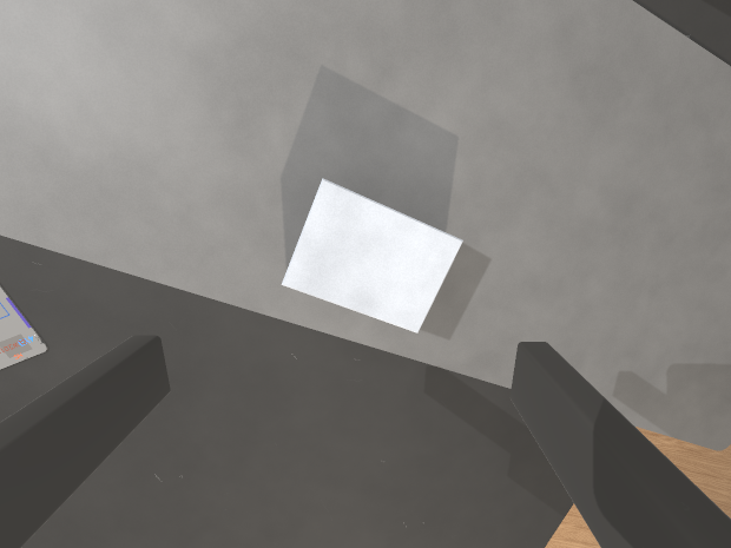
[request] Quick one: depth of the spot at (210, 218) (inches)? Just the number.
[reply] 7.4
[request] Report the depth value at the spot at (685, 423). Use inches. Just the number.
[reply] 11.1
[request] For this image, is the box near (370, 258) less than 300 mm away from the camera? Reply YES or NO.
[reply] YES
